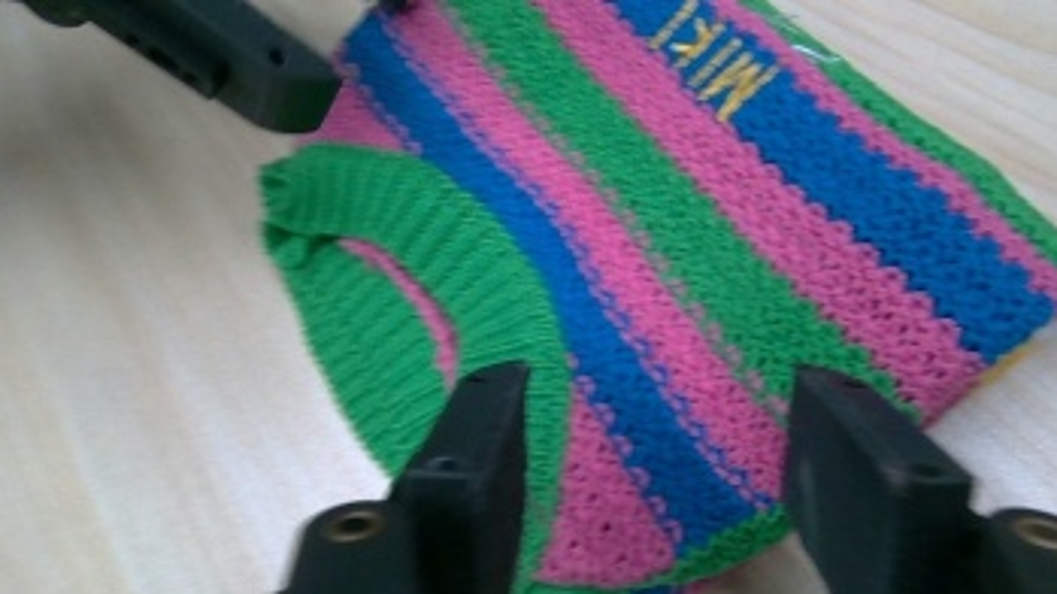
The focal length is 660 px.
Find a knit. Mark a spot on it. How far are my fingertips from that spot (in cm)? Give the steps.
Where the fingertips would meet: pixel (644, 401), depth: about 11.2 cm
Knit: pixel (610, 192), depth: about 14.2 cm
Ahead = object depth - fingertip depth = 14.2 - 11.2 = 3.0 cm
Right of the fingertips: about -0.5 cm
Down from the fingertips: about -4.3 cm
Distance = sqrt(ahead^2 + right^2 + down^2) = sqrt(3.0^2 + (-0.5)^2 + (-4.3)^2) = 5.3 cm
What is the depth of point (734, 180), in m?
0.131
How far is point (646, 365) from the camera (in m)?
0.127
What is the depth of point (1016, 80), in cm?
14.9
